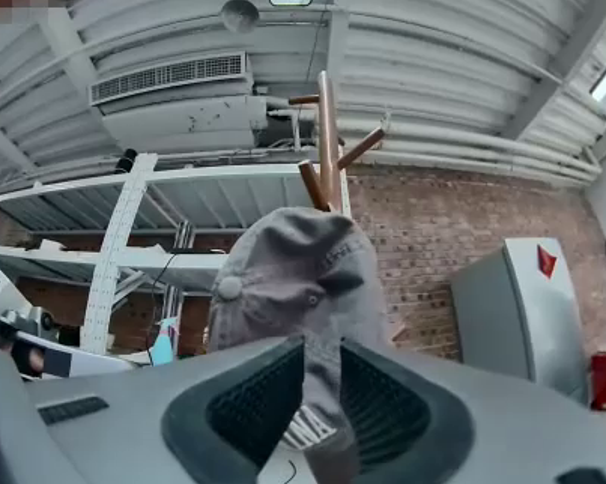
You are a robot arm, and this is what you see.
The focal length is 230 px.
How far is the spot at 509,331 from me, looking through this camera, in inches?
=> 32.5
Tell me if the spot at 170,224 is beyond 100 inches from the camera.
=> no
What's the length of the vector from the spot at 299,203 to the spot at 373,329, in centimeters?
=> 114.1
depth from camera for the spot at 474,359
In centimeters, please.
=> 103.9
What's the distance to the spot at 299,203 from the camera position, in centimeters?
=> 125.5
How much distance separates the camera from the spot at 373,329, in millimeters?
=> 150
